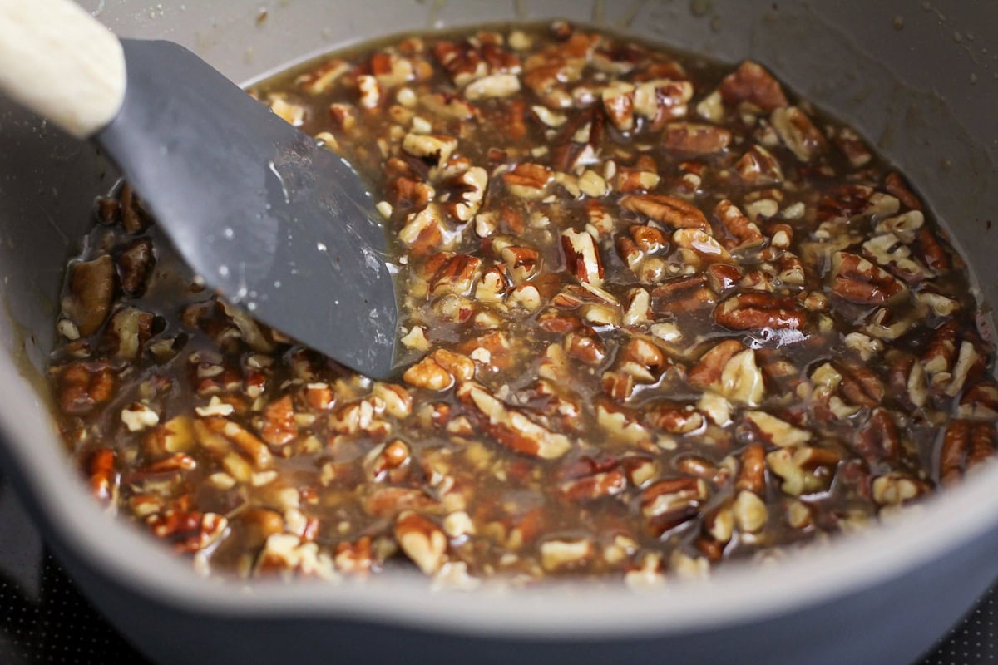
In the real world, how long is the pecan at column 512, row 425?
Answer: 2.4 cm
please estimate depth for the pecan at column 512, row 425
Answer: 32.7 cm
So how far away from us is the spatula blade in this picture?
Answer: 32.6 cm
